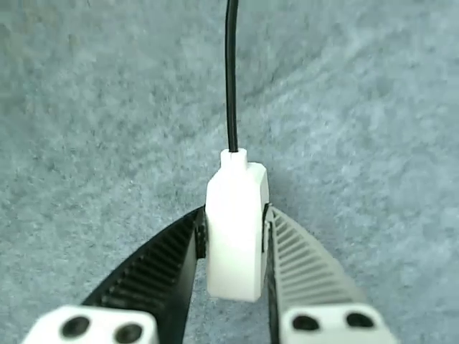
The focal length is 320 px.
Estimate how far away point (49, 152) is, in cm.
16.0
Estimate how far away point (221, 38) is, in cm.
13.2
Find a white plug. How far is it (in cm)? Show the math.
Position in the image: (236, 229)
Edges: (229, 299), (241, 148)
Size in pixels = sqrt((241 - 229)**2 + (299 - 148)**2) = 151 px
Real size ~ 6.1 cm
Depth = focal length * real size / size in pixels = 320 * 6.1 / 151 = 12.9 cm
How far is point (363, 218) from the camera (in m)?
0.16
